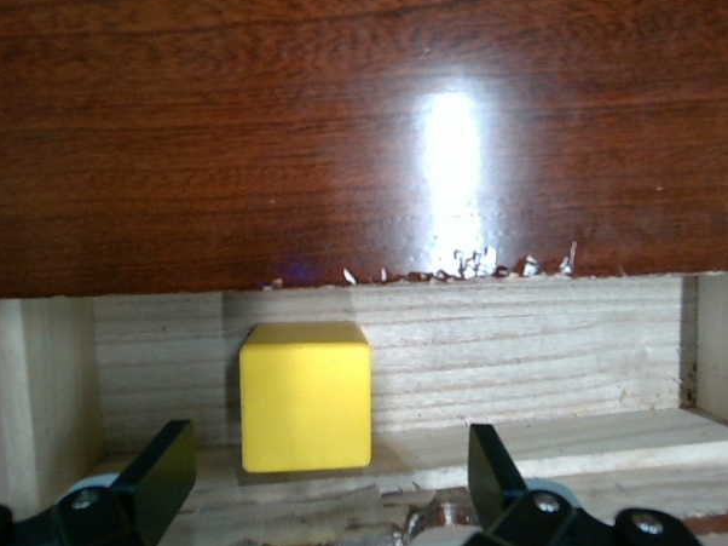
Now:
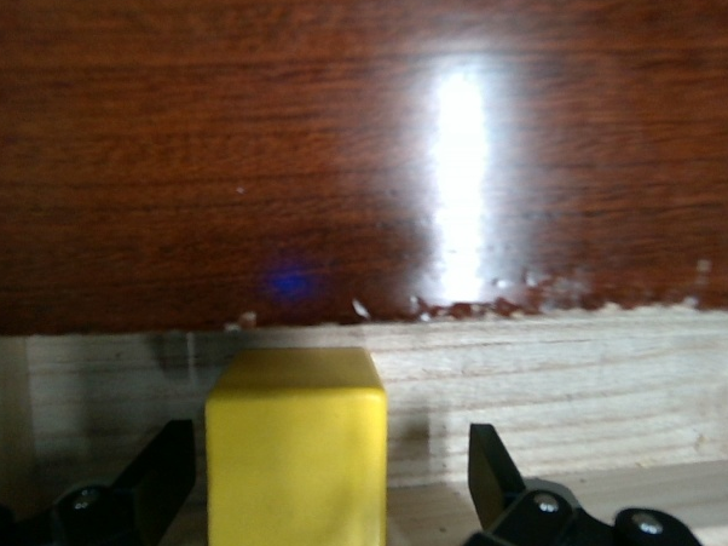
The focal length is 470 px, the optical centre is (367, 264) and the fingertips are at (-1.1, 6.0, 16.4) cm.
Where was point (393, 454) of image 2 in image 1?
[379, 406]
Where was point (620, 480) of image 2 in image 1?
[558, 424]
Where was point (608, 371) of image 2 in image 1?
[549, 339]
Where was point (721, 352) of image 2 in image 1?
[638, 324]
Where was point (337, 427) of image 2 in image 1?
[334, 370]
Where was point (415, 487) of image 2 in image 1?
[396, 432]
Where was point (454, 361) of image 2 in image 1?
[426, 332]
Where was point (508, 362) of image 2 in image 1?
[469, 333]
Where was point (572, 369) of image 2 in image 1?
[520, 339]
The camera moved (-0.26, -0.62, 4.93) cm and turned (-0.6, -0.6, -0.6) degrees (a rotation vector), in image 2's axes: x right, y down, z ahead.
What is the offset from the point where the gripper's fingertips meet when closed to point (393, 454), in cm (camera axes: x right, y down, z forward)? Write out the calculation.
Match in image 1: (379, 406)
Lens distortion: small
Corrected for the turn = (379, 406) rotated by (0.6, 0.6, 0.6) degrees = (382, 401)
Disparity in y = 401 - 454 = -53 px
Pixels from centre = 401 - 264 = 137 px
Depth = (focal length * move down - pixels from centre * move ahead) / disparity = (470 * (-0.62) - 137 * 4.93) / (-53) = (-291.4 - 675.41) / (-53) = -966.81 / (-53) = 18.2 cm
Right of the camera = (x - centre x) * depth / focal length = (393 - 367) * 18.2 / 470 = 1.0 cm
Down from the camera = (y - centre y) * depth / focal length = (454 - 264) * 18.2 / 470 = 7.4 cm
From the fingertips = (right, down, depth) - fingertips = (1.0, 7.4, 18.2) - (-1.1, 6.0, 16.4) = (2.1, 1.4, 1.8) cm
Is that point where the fingertips would close? no
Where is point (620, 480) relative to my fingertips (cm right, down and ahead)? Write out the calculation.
Match in image 1: (558, 424)
Lens distortion: small
Corrected for the turn = (558, 424) rotated by (0.6, 0.6, 0.6) degrees = (561, 421)
Disparity in x = 561 - 620 = -59 px
Pixels from centre = 561 - 367 = 194 px
Depth = (focal length * move right - pixels from centre * move ahead) / disparity = (470 * (-0.26) - 194 * 4.93) / (-59) = (-122.2 - 956.42) / (-59) = -1078.62 / (-59) = 18.3 cm
Right of the camera ~ 10.0 cm
Down from the camera ~ 8.5 cm
From the fingertips = (right, down, depth) - fingertips = (10.0, 8.5, 18.3) - (-1.1, 6.0, 16.4) = (11.1, 2.5, 1.9) cm
Is that point where the fingertips would close? no
